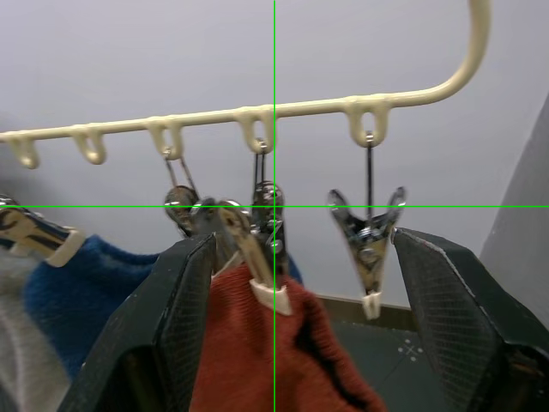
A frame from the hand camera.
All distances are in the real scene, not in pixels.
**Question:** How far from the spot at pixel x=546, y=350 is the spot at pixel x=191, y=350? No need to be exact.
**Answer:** 7 cm

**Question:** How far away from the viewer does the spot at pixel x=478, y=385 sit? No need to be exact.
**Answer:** That's 6 cm.

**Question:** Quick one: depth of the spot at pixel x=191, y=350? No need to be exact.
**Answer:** Its depth is about 8 cm.

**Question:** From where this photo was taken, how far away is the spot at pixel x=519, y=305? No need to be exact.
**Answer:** It's roughly 7 cm from the lens.

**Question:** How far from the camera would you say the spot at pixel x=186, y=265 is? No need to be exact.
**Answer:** The depth is 8 cm.

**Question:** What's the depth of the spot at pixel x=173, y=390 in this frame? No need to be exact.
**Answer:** Depth: 7 cm.

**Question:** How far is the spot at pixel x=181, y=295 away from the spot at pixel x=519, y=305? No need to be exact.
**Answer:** Around 7 cm.

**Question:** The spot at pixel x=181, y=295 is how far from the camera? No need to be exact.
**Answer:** I'd estimate 7 cm.

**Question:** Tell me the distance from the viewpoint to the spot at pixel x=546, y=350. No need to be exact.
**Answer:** Its depth is about 6 cm.

